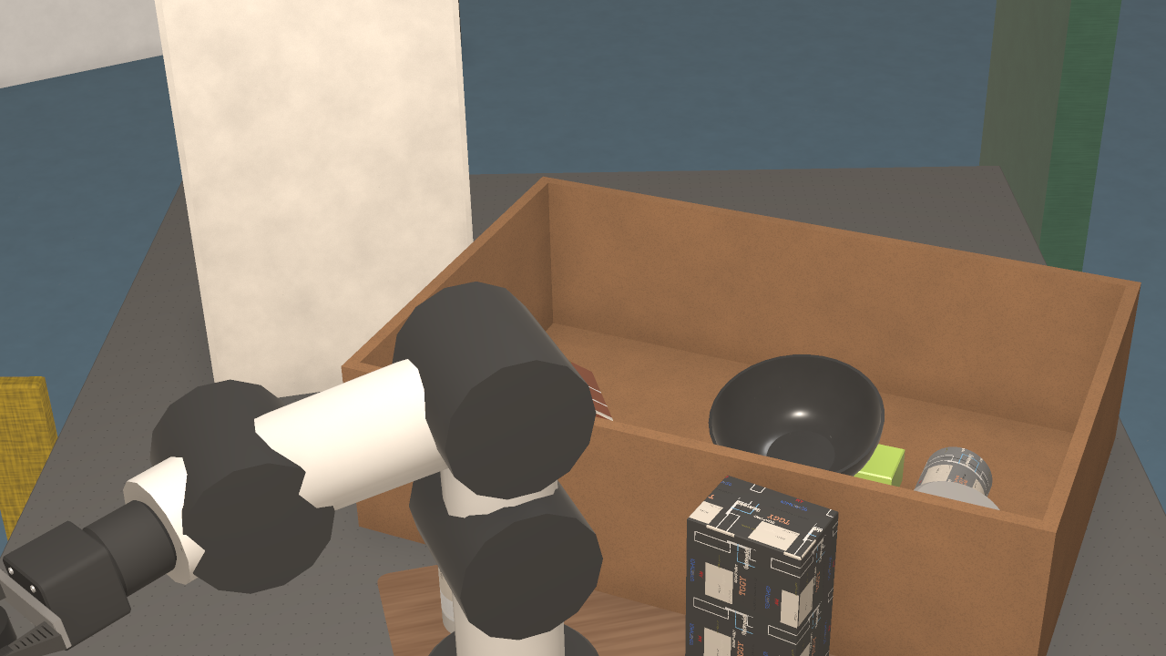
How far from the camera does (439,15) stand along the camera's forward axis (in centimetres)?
155.6

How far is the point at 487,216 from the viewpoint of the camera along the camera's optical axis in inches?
80.93

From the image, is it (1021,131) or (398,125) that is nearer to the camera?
(398,125)

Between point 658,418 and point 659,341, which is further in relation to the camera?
point 659,341

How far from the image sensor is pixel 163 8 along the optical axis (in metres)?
1.495

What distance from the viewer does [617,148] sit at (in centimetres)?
408.6

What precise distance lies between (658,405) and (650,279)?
0.466 ft

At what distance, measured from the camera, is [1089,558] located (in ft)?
4.820

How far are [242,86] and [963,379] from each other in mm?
738

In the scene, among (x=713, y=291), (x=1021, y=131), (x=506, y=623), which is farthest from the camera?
(x=1021, y=131)

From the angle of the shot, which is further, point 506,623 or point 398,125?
point 398,125

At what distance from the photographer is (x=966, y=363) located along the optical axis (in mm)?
1639

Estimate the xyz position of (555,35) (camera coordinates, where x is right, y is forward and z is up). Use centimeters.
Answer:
(-7.8, 474.7, 81.9)

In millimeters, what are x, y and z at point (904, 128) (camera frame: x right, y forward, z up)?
(785, 4150, 486)

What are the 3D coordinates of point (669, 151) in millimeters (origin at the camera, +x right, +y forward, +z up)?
(208, 4066, 422)

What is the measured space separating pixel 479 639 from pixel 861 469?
0.436 metres

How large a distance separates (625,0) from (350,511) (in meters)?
3.622

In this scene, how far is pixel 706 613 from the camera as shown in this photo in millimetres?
1302

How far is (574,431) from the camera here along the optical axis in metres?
1.148

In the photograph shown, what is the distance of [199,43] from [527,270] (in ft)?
1.346

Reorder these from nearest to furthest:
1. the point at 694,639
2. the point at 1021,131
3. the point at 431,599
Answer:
1. the point at 694,639
2. the point at 431,599
3. the point at 1021,131

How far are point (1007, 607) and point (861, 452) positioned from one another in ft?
0.881

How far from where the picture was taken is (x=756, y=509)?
4.183 ft
